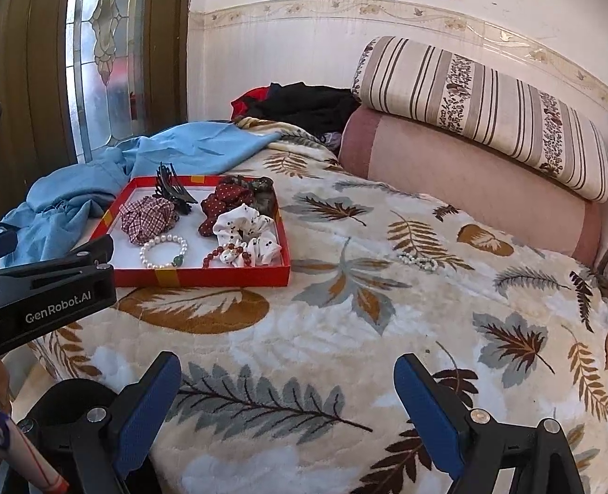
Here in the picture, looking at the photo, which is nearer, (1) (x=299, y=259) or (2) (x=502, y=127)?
(1) (x=299, y=259)

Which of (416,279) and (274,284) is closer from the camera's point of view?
(274,284)

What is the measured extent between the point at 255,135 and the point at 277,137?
0.085 metres

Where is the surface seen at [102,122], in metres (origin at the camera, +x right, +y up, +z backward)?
(-0.795, 0.532, -0.866)

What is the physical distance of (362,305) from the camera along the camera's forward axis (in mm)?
325

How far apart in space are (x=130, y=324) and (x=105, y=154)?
598mm

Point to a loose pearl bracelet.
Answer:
(419, 260)

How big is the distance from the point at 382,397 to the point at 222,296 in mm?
196

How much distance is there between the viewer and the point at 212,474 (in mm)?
155

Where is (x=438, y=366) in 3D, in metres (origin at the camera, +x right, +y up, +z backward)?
(0.144, -0.122, -0.260)

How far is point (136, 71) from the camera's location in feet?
2.925

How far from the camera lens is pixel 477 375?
0.813 ft

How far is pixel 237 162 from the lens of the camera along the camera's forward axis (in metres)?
0.646

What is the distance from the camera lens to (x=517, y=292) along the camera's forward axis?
0.379 m

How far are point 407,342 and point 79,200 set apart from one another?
533 millimetres

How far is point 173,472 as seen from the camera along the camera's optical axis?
15.1cm

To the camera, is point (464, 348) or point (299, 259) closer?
point (464, 348)

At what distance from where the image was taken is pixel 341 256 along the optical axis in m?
0.396
